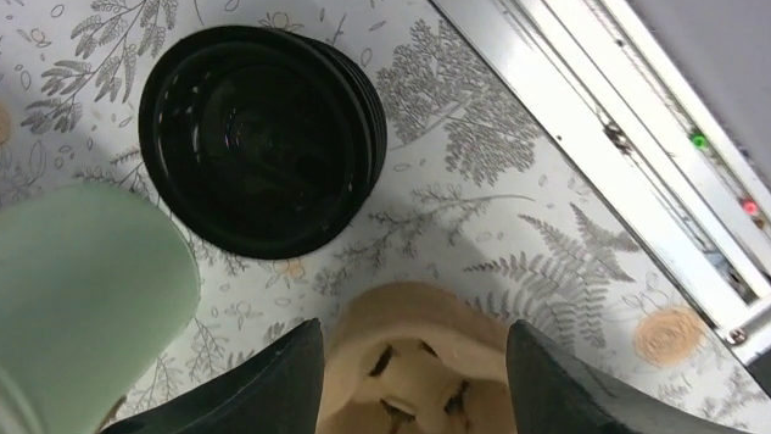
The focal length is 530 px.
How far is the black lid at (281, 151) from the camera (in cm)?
19.4
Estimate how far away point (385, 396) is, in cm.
28.7
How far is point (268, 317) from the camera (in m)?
0.312
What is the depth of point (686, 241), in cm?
31.2
